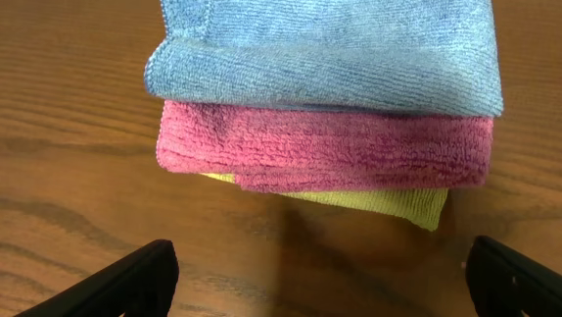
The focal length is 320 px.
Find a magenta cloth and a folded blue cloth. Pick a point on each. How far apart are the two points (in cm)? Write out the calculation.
Magenta cloth: at (323, 150), depth ≈ 14.3 cm
Folded blue cloth: at (323, 31), depth ≈ 14.5 cm
Gap in the image plane ≈ 5.4 cm
Depth gap = 14.5 − 14.3 = 0.2 cm
Distance = √(gap in the image plane² + depth gap²) = √(5.4² + 0.2²) = 5.4 cm
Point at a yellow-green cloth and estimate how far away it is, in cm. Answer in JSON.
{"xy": [393, 204], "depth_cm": 16.6}
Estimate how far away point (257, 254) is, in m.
0.176
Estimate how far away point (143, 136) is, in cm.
21.4
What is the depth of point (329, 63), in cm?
12.6
